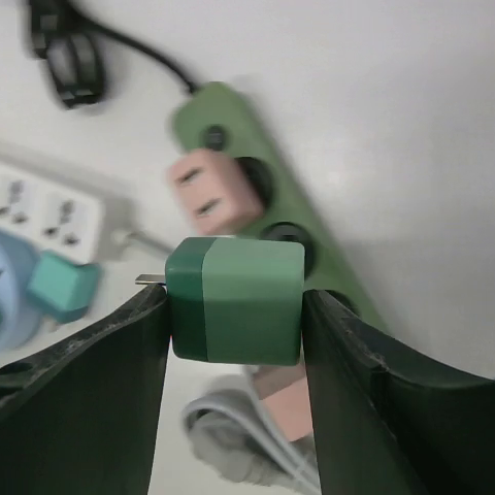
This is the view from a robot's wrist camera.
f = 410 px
Turn the photo upside down with a half-turn. Is the green plug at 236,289 then to the left or right of the white power strip at 68,217?
=> Left.
If the wrist camera were aimed at the green power strip at 218,113, which way should it pan to aim at the white power strip at 68,217, left or right?
=> Left.
Would a stick that only spans the distance from the camera to the green power strip at 218,113 be long enough to touch the green plug from the camera?
=> Yes.
Taking image rows numbered from the top, is the row of the green plug minus the row of the green power strip at 218,113 negative or positive?
=> Positive.
In a camera frame with z pointing forward, is the z-offset from the white power strip at 68,217 to the green plug negative or positive?
=> Negative.
